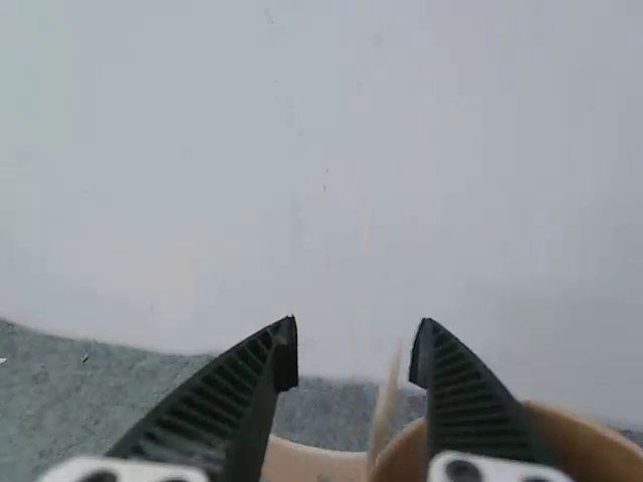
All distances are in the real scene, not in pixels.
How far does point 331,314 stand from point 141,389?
8.22 inches

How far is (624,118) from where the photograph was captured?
0.24 metres

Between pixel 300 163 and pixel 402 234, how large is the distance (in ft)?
0.28

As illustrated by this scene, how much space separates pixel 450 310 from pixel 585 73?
6.76 inches

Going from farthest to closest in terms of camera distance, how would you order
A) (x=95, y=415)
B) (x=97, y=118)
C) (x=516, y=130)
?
1. (x=95, y=415)
2. (x=97, y=118)
3. (x=516, y=130)

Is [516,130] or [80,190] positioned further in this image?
[80,190]

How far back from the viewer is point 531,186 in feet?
0.88

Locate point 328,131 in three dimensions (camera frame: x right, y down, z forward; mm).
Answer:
(7, -67, 288)

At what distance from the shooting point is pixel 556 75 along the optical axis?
23.7 centimetres

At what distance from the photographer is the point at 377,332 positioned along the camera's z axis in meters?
0.36

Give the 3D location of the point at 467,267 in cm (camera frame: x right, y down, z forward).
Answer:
(10.1, 2.1, 30.8)

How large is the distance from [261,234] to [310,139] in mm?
90

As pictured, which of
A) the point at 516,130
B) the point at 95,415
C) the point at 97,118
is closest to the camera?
the point at 516,130

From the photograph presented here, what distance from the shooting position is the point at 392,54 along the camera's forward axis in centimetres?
25.4

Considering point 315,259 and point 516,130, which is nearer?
point 516,130

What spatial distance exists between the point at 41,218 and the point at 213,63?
0.787 feet

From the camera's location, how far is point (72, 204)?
38.8 centimetres

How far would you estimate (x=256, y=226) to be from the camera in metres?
0.34

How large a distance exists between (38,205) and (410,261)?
0.32 m

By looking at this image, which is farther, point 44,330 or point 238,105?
point 44,330

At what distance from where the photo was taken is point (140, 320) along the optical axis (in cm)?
45.5

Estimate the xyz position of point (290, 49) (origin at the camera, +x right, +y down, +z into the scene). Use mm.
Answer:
(-15, -110, 268)

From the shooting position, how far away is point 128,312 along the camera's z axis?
45.4cm
